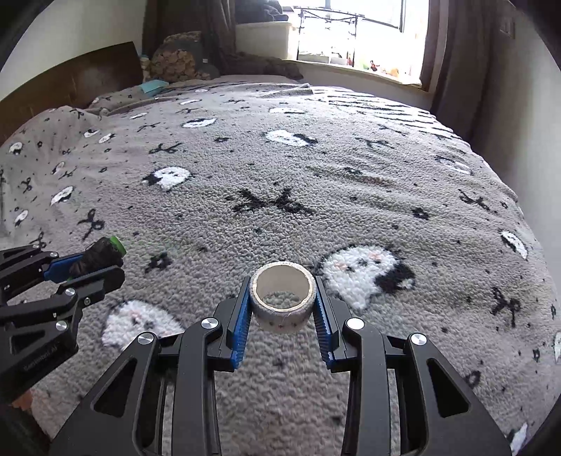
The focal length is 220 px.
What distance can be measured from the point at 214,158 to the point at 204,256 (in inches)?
7.89

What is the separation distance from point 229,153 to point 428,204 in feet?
1.089

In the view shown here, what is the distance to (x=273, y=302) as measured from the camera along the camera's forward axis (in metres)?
0.173

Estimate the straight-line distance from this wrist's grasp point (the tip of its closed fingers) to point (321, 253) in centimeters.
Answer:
8.9

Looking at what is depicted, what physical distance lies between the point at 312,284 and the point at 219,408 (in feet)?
0.381

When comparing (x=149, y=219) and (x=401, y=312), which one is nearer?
(x=401, y=312)

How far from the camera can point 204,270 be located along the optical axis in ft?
0.629

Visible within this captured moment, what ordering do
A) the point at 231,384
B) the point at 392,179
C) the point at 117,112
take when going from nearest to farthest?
the point at 231,384 < the point at 392,179 < the point at 117,112

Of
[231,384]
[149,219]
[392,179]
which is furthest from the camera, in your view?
[392,179]

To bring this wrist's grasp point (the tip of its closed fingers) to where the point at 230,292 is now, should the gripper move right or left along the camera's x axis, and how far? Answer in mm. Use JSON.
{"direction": "left", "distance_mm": 44}

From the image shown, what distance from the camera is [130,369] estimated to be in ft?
0.148

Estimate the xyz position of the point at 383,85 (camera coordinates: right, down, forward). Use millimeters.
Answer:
(681, -960, 1067)

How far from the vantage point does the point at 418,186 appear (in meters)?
0.295

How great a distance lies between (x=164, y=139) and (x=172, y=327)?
17.03 inches

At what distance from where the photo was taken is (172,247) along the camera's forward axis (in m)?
0.210

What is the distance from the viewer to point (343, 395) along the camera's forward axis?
117 mm

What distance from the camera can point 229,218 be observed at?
239 millimetres

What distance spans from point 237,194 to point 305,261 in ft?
0.414

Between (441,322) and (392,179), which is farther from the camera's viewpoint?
(392,179)

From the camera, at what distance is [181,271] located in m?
0.190

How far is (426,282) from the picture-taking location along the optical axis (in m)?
0.180

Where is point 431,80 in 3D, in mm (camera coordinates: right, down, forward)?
(1031, -1019, 921)

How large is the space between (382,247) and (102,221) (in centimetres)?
37.2

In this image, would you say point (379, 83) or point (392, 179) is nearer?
point (392, 179)

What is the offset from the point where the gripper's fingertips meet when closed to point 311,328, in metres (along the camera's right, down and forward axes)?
(0.024, 0.041, 0.028)

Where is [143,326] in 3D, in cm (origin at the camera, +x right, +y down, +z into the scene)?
(-12.0, 8.4, 14.8)

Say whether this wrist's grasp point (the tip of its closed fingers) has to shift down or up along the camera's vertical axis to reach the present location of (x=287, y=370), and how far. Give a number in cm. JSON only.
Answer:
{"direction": "down", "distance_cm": 6.6}
